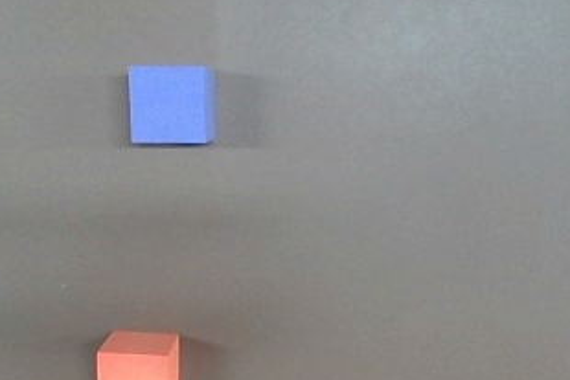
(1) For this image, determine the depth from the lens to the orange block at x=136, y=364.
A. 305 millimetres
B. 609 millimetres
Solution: B
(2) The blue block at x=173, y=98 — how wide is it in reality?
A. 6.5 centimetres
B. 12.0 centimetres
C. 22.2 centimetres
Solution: A
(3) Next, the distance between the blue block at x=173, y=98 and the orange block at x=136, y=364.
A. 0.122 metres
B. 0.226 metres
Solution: B
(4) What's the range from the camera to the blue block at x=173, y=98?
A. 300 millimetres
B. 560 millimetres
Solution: B
